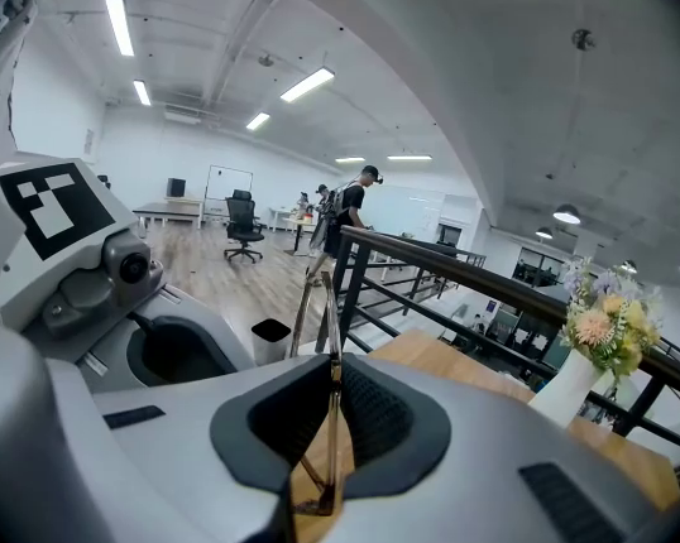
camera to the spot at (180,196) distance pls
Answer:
It's roughly 3.750 metres from the lens.
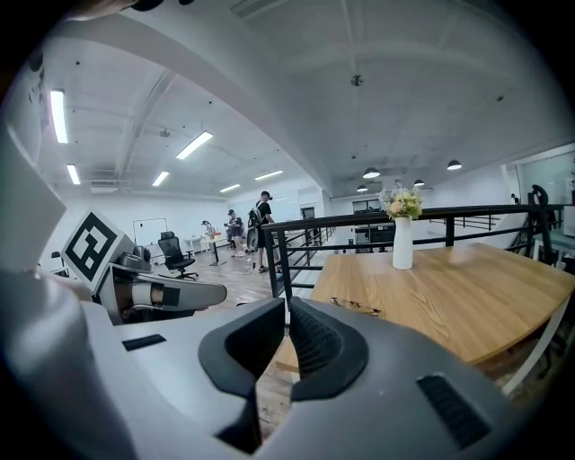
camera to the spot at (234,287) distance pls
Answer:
It's roughly 2.220 metres from the lens.
